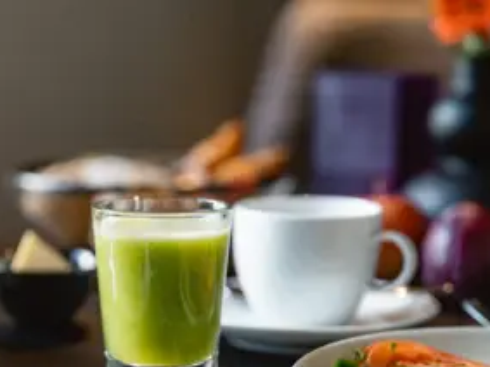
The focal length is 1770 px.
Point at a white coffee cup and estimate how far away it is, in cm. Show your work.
Pixel: (312, 257)
Opposite edges: (234, 258), (416, 255)
Size in the image = √((416 - 234)² + (258 - 255)²) = 182 px
Real size ≈ 9.6 cm
Distance from the camera = focal length · real size / size in the image = 1770 · 9.6 / 182 = 93.4 cm
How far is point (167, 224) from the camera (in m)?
0.830
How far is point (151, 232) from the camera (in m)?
0.830
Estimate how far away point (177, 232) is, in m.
0.830
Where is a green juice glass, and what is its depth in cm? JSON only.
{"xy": [161, 293], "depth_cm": 83.0}
